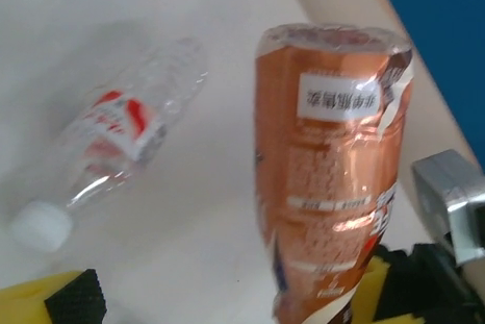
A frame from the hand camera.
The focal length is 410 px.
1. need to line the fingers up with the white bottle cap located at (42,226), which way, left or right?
The white bottle cap located at (42,226)? left.
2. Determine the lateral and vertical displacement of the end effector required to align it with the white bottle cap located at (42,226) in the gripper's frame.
You'd move 15.8 centimeters left and 8.5 centimeters down.
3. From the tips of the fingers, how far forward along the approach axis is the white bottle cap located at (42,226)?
Something like 13.1 centimeters.
